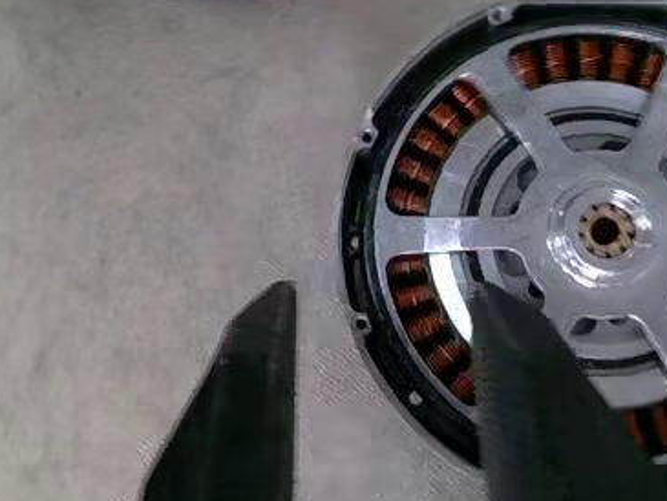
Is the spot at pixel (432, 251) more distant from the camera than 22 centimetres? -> no
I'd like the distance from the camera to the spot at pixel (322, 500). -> 14.4 centimetres
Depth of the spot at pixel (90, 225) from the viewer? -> 16.4 centimetres
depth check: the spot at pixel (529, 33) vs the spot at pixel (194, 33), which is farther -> the spot at pixel (194, 33)
